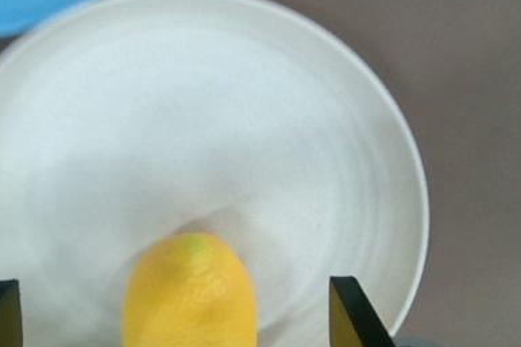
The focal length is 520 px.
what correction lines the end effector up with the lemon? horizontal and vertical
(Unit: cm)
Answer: 0.3 cm right, then 3.9 cm down
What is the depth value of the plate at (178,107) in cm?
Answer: 25.6 cm
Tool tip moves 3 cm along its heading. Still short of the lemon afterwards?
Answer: yes
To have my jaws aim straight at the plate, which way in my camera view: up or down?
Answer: up
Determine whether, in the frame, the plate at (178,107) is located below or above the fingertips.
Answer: above
